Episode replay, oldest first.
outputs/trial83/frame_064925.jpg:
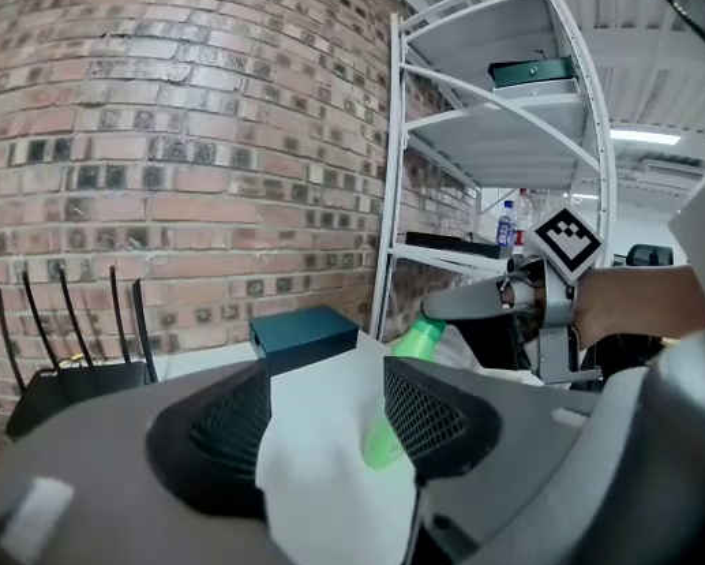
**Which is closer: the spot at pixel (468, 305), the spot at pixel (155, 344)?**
spot at pixel (468, 305)

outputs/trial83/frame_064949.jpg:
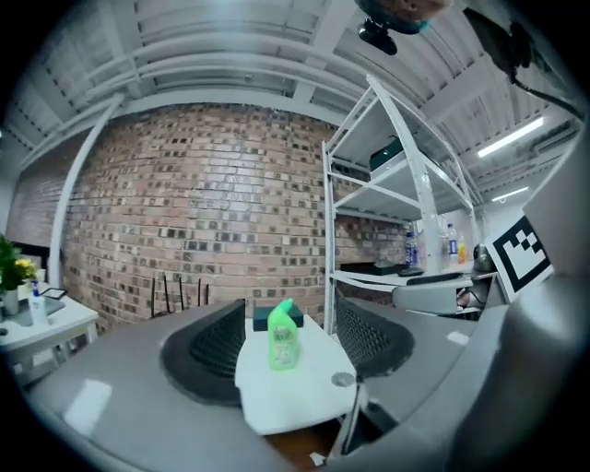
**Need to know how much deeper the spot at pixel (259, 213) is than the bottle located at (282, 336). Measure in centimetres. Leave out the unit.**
46.6

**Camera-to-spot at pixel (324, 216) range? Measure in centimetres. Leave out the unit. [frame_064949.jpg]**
93.3

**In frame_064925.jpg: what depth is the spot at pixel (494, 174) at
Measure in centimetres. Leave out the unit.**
94.5

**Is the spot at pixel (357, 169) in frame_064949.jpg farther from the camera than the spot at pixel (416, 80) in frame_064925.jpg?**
yes

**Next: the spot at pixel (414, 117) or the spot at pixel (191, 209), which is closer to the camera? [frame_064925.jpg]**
spot at pixel (191, 209)

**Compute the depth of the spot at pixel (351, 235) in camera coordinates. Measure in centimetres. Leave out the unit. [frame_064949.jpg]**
97.9

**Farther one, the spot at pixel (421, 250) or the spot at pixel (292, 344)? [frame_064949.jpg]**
spot at pixel (421, 250)

